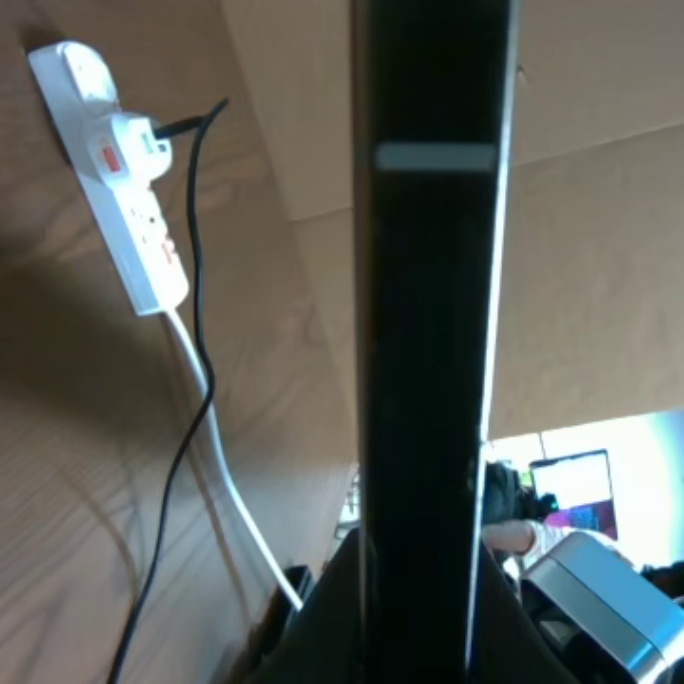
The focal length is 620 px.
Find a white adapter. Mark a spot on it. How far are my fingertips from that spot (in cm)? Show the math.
Where the fingertips would meet: at (409, 561), depth ≈ 9.5 cm
White adapter: at (120, 158), depth ≈ 44.2 cm
Forward = object depth - fingertip depth = 44.2 - 9.5 = 34.7 cm
Right of the fingertips ≈ -21.2 cm
Down from the fingertips ≈ -16.7 cm
Total distance = √(forward² + right² + down²) = √(34.7² + (-21.2)² + (-16.7)²) = 44.0 cm
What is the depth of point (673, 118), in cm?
80.8
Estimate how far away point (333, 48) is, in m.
0.834
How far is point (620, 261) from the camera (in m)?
0.877
